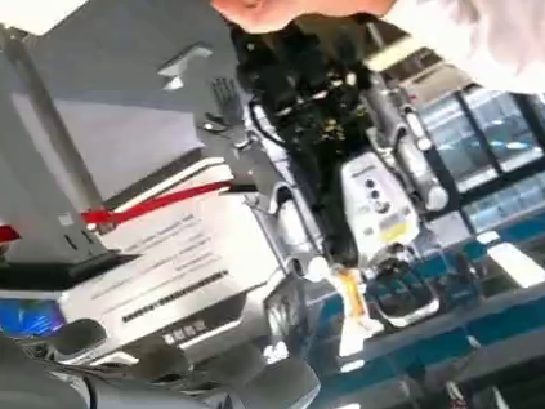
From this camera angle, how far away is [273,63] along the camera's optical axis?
210.1 centimetres

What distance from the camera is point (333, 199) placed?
209.9 cm

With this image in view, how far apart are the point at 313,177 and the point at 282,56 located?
0.464 metres

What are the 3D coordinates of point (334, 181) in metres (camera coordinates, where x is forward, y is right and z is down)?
(2.083, 0.211, -0.082)

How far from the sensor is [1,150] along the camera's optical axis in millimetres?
1312

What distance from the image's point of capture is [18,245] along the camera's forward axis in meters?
1.343

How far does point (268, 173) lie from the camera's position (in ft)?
6.738

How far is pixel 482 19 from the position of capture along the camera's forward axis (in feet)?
2.698

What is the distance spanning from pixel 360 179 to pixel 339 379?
8.409 ft

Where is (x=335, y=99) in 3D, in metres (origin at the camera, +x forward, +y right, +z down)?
(2.161, 0.223, -0.387)

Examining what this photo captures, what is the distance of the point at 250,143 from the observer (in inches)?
81.87

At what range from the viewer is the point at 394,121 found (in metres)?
2.249

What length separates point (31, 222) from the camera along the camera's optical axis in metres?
1.329

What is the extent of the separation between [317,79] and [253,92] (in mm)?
237

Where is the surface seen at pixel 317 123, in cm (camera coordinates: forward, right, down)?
(211.6, 15.4, -29.6)

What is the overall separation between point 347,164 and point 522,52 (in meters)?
1.197

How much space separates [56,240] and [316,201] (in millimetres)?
1059
